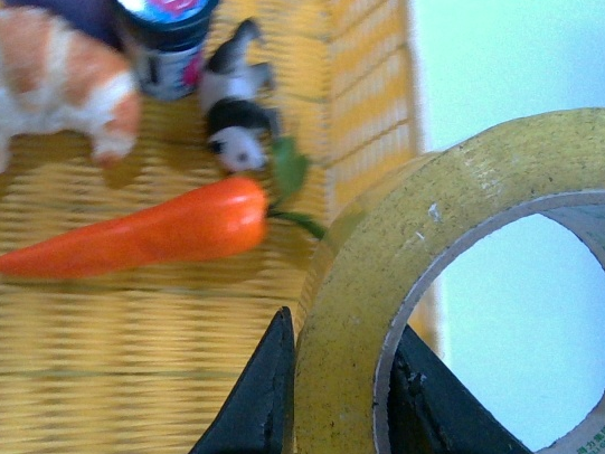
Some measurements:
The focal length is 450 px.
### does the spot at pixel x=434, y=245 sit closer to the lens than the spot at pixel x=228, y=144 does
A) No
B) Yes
B

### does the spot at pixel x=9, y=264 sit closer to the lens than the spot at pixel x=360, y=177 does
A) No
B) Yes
B

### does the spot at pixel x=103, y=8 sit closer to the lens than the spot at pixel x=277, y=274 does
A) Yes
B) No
A

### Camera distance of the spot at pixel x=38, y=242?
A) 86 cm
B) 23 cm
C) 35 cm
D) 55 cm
B

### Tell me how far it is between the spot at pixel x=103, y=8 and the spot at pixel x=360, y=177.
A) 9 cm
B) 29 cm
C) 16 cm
C

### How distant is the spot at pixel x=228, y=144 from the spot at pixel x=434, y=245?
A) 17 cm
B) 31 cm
A

